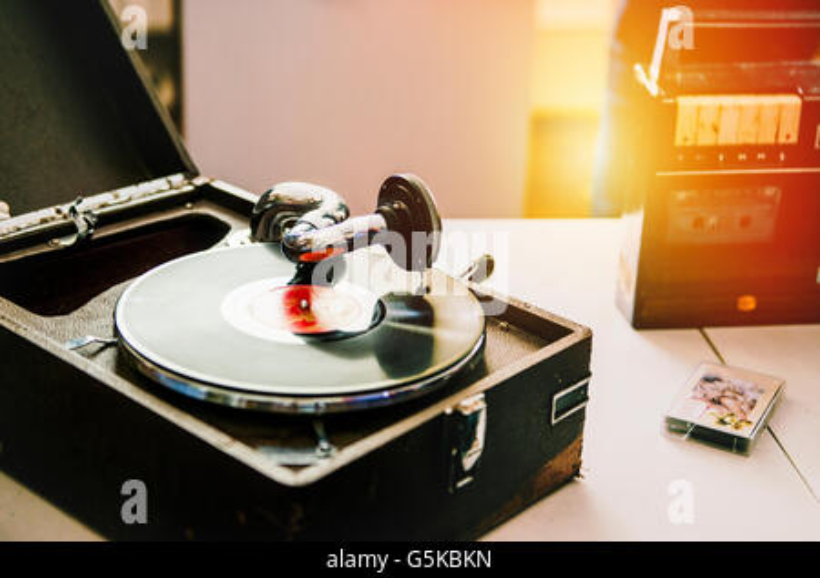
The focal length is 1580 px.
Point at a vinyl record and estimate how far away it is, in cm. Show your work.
Position in the image: (294, 332)
Edges: (115, 318), (480, 340)
Span in pixels = √((480 − 115)² + (340 − 318)²) = 366 px
Physical span ≈ 24.3 cm
Distance from the camera = focal length × physical span / span in pixels = 1580 × 24.3 / 366 = 104.9 cm
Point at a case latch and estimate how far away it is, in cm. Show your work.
Position in the image: (465, 440)
Edges: (454, 493), (472, 396)
Span in pixels = √((472 − 454)² + (493 − 396)²) = 99 px
Physical span ≈ 6.1 cm
Distance from the camera = focal length × physical span / span in pixels = 1580 × 6.1 / 99 = 97.4 cm
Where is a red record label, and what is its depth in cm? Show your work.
Position in the image: (312, 310)
Edges: (252, 307), (372, 314)
Span in pixels = √((372 − 252)² + (314 − 307)²) = 120 px
Physical span ≈ 8.4 cm
Distance from the camera = focal length × physical span / span in pixels = 1580 × 8.4 / 120 = 110.6 cm
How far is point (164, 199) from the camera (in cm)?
131.3
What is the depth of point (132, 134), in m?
1.36
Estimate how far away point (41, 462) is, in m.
1.06
